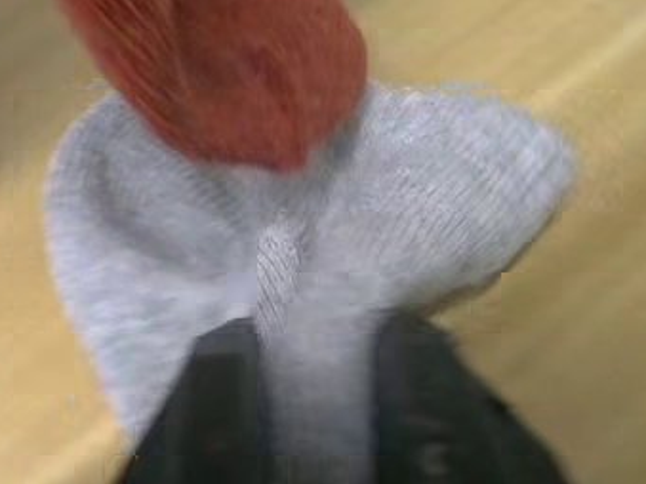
(1) Distance between the grey sock at pixel [410, 218] and the surface at [227, 296] please
No need to be exact.
Solution: 3 centimeters
(2) How far are the surface at [157, 269] and the surface at [450, 147] from each other?
(A) 10 centimeters (B) 2 centimeters (C) 5 centimeters (D) 1 centimeter
Solution: (C)
(3) The surface at [328, 174] is how far from the surface at [462, 187]?
(A) 2 centimeters (B) 8 centimeters (C) 15 centimeters (D) 4 centimeters
Solution: (A)
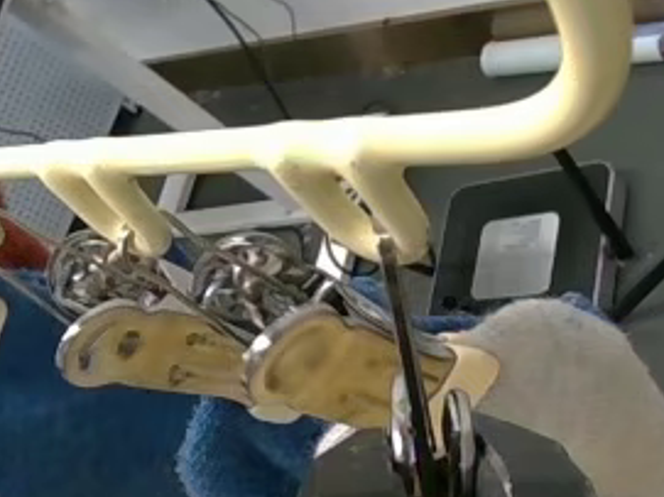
(4) Distance between the small metal clip at pixel [412, 410] and the surface at [640, 241] please
(A) 183 centimeters (B) 108 centimeters
Solution: (B)
(5) How far are the surface at [349, 444] and the surface at [79, 28] from each other?
(A) 63 centimeters (B) 118 centimeters (C) 220 centimeters (D) 413 centimeters
Solution: (B)
(6) The surface at [138, 373] is how far from the surface at [290, 368]? No need to be exact.
Solution: 2 centimeters
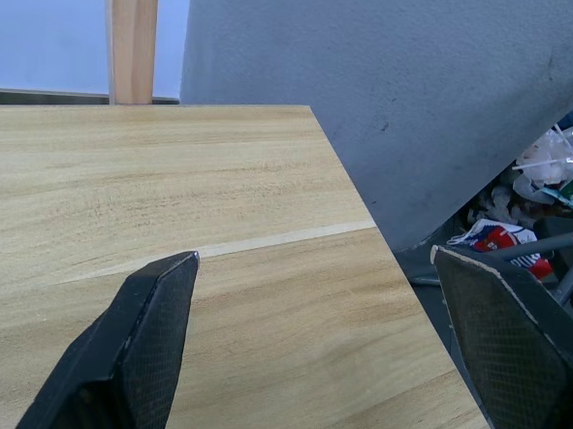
(7) Distance between the surface at [145, 225] and the grey wall at pixel [390, 96] please
(A) 100 centimeters (B) 10 centimeters (C) 47 centimeters (D) 22 centimeters
Solution: (C)
(8) How far are the surface at [33, 187] and the surface at [130, 282] from each other?
(A) 22 centimeters (B) 12 centimeters
Solution: (B)
(9) The surface at [129, 210] is how far from the surface at [39, 216]?
(A) 17 centimeters (B) 36 centimeters (C) 8 centimeters (D) 4 centimeters
Solution: (D)
